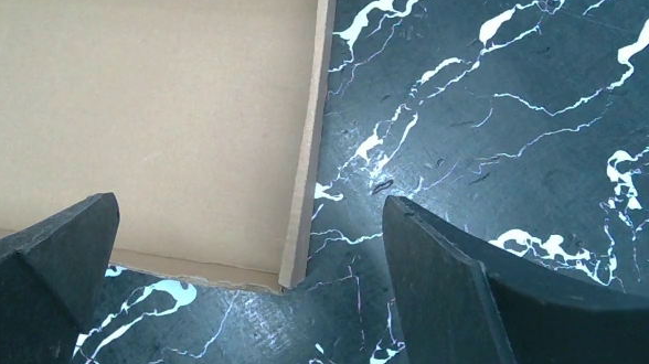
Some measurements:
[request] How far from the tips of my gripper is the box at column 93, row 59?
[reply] 21.4 centimeters
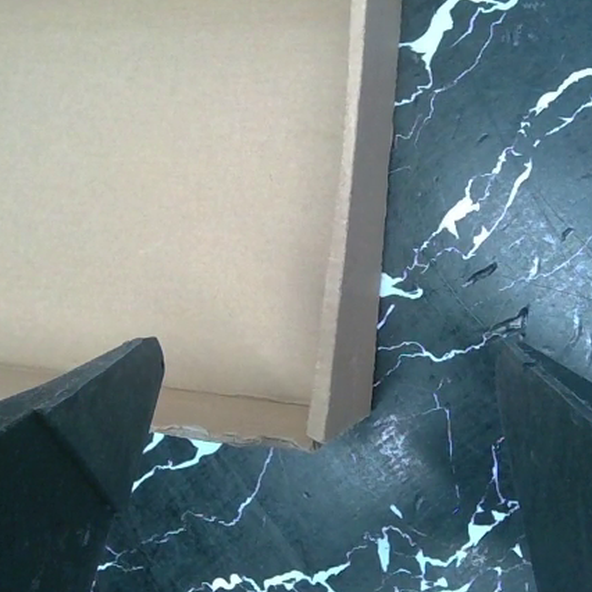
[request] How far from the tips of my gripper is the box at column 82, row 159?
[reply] 18.3 centimeters
